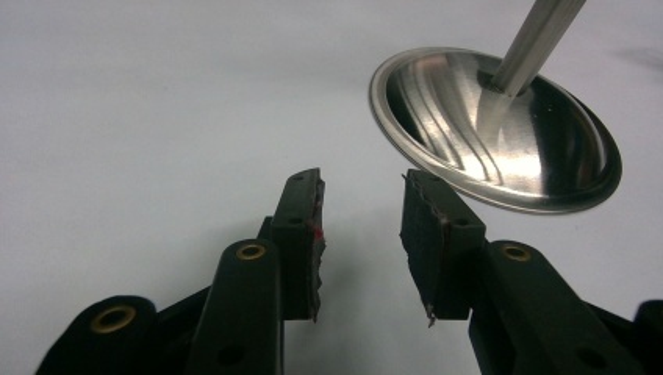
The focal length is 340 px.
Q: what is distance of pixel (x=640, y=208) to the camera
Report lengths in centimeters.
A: 17.0 cm
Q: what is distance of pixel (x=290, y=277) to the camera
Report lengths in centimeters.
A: 7.5 cm
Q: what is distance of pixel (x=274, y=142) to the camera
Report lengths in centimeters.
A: 16.4 cm
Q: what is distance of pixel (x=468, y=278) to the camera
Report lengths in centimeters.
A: 7.5 cm
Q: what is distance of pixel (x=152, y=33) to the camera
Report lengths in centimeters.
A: 21.1 cm
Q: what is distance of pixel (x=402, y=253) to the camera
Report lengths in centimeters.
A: 13.4 cm
